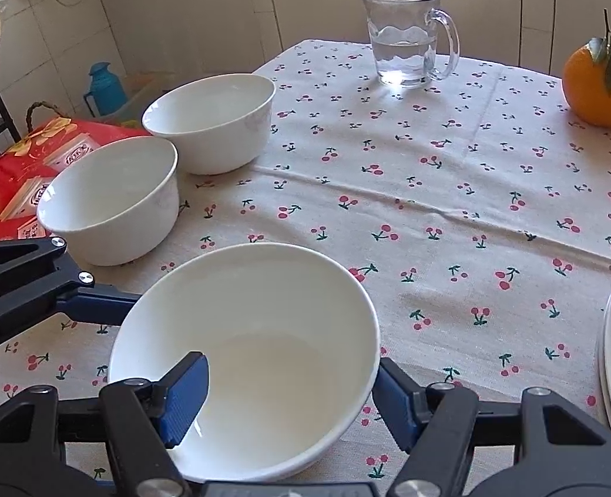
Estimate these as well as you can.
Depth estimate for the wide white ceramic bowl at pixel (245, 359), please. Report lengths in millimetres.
Estimated at 183mm.
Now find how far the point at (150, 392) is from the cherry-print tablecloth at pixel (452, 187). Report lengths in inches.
It's about 10.0in.
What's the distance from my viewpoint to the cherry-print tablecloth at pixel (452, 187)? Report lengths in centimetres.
Maybe 29.9cm.
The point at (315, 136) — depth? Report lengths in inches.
Somewhere near 14.6in.
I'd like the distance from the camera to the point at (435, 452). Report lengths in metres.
Roughly 0.068m.
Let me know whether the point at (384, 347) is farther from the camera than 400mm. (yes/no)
No
